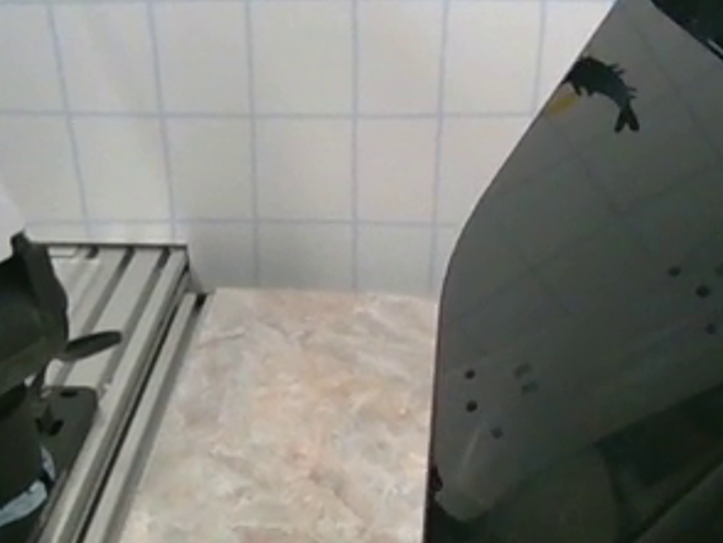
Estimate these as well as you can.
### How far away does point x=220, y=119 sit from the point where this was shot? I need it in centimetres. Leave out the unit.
74.1

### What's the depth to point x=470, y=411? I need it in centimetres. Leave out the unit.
10.1

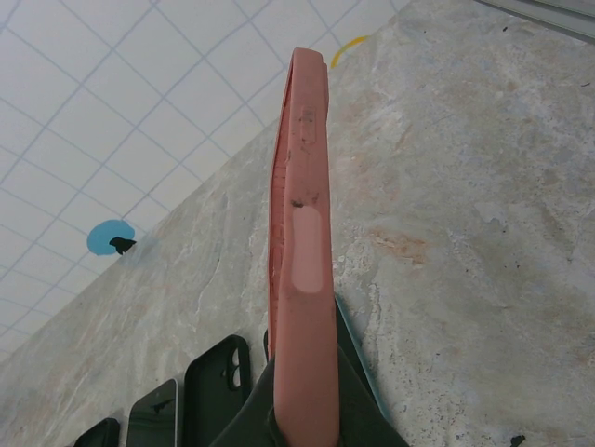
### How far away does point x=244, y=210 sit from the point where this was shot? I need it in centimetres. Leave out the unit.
42.2

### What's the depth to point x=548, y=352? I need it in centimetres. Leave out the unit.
17.4

